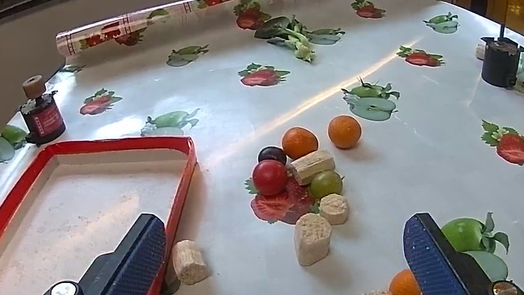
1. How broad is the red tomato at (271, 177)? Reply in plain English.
The real-world width of the red tomato at (271, 177) is close to 32 millimetres.
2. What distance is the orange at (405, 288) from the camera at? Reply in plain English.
The orange at (405, 288) appears at a camera distance of 198 millimetres.
